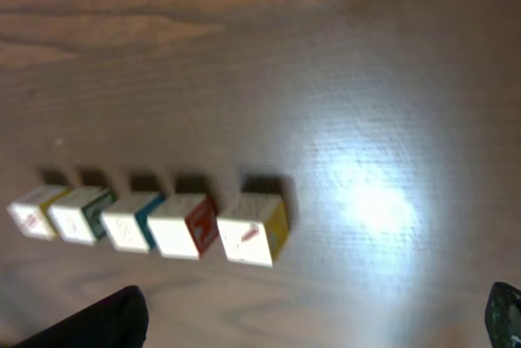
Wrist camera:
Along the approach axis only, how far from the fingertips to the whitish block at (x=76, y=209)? 13.4 centimeters in the pointing direction.
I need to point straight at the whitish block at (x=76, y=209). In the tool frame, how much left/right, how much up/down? To center the whitish block at (x=76, y=209) on the tool axis, the gripper moves 16.2 centimeters to the left and 4.0 centimeters down.
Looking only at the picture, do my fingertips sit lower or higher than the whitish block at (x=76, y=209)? In the picture, the fingertips appear lower than the whitish block at (x=76, y=209).
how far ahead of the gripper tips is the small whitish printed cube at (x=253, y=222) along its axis Close to 9.2 centimeters.
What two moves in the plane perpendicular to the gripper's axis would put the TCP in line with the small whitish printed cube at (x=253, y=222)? Shift 3.2 centimeters to the left and 2.5 centimeters down.
